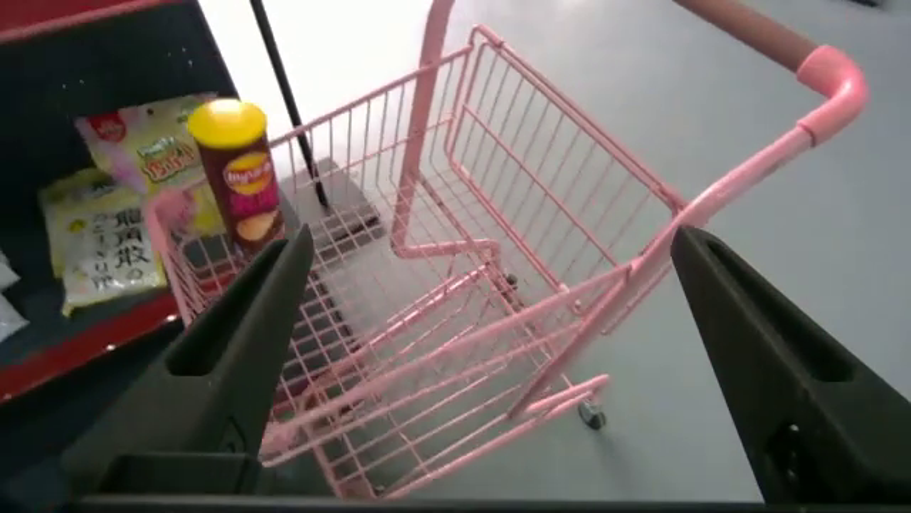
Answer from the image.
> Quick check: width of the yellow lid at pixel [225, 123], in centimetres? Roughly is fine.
7
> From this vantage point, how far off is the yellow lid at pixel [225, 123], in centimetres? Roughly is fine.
43
